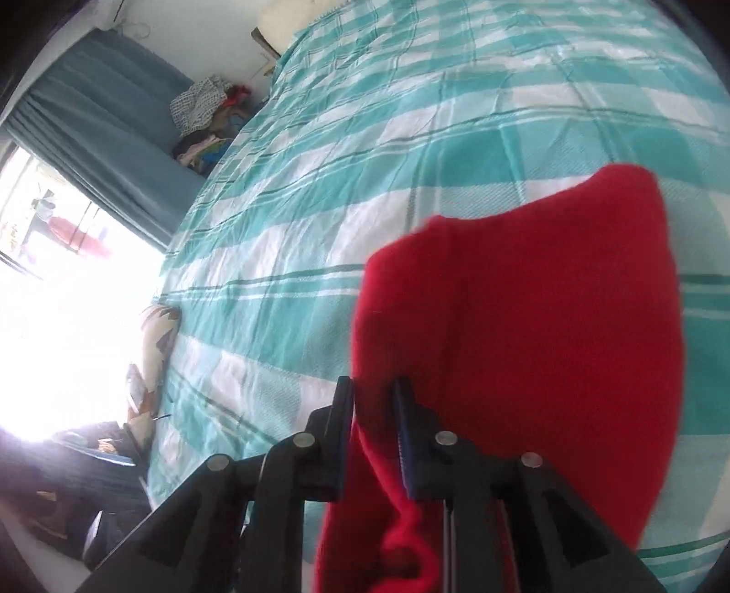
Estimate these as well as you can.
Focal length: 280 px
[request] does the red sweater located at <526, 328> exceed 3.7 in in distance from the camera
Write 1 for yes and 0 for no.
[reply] 1
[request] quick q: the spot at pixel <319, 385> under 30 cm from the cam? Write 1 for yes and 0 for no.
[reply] 1
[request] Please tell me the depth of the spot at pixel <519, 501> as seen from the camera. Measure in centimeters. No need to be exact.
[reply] The depth of the spot at pixel <519, 501> is 5 cm.
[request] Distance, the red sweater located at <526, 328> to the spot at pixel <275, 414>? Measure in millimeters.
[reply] The straight-line distance between the red sweater located at <526, 328> and the spot at pixel <275, 414> is 228 mm.
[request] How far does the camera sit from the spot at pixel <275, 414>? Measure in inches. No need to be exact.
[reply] From the lens, the spot at pixel <275, 414> is about 10 in away.
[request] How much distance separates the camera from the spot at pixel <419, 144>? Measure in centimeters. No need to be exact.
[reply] From where the picture was taken, the spot at pixel <419, 144> is about 26 cm away.
